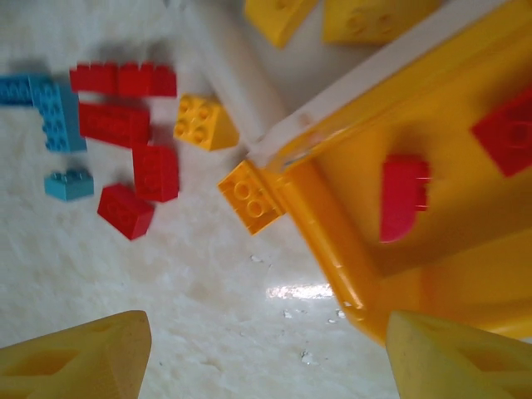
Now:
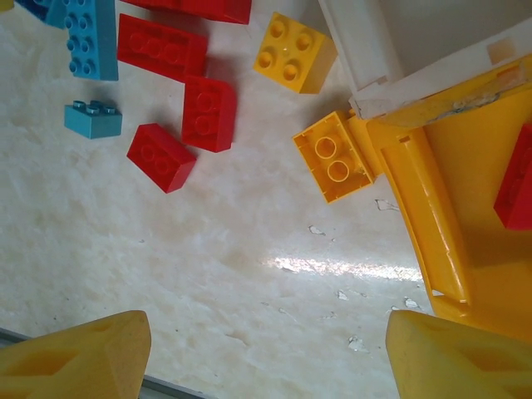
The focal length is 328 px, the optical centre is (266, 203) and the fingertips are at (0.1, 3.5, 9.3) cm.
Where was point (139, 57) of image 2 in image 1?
[97, 132]
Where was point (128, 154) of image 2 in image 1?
[98, 211]
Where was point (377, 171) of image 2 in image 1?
[283, 206]
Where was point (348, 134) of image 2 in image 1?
[257, 177]
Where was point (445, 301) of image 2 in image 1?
[349, 309]
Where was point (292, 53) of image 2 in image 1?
[199, 122]
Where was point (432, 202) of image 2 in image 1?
[317, 227]
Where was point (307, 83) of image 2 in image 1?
[216, 142]
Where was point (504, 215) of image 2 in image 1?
[382, 230]
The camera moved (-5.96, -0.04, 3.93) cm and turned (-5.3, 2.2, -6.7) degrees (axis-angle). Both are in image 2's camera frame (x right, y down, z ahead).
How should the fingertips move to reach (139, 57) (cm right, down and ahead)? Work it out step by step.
Match in image 1: (97, 132)
Lens distortion: small
Corrected for the turn = (97, 132) rotated by (5.3, -2.2, 6.7) degrees = (88, 77)
Shift in x = 88 − 139 = -51 px
Pixels from centre = 88 − 266 = -178 px
Depth = (focal length × move right − pixels from centre × move ahead) / shift = (328 × (-5.96) − (-178) × 3.93) / (-51) = (-1954.88 − (-699.54)) / (-51) = -1255.34 / (-51) = 24.6 cm
Right of the camera = (x − centre x) × depth / focal length = (139 − 266) × 24.6 / 328 = -9.5 cm
Down from the camera = (y − centre y) × depth / focal length = (57 − 203) × 24.6 / 328 = -11.0 cm
From the fingertips = (right, down, depth) − fingertips = (-9.5, -11.0, 24.6) − (0.1, 3.5, 9.3) = (-9.6, -14.5, 15.3) cm
Between the fingers? no
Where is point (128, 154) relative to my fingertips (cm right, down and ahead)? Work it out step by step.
Match in image 1: (98, 211)
Lens distortion: small
Corrected for the turn = (98, 211) rotated by (5.3, -2.2, 6.7) degrees = (83, 160)
Shift in x = 83 − 128 = -45 px
Pixels from centre = 83 − 266 = -183 px
Depth = (focal length × move right − pixels from centre × move ahead) / shift = (328 × (-5.96) − (-183) × 3.93) / (-45) = (-1954.88 − (-719.19)) / (-45) = -1235.69 / (-45) = 27.5 cm
Right of the camera = (x − centre x) × depth / focal length = (128 − 266) × 27.5 / 328 = -11.6 cm
Down from the camera = (y − centre y) × depth / focal length = (154 − 203) × 27.5 / 328 = -4.1 cm
From the fingertips = (right, down, depth) − fingertips = (-11.6, -4.1, 27.5) − (0.1, 3.5, 9.3) = (-11.7, -7.6, 18.2) cm
Between the fingers? no
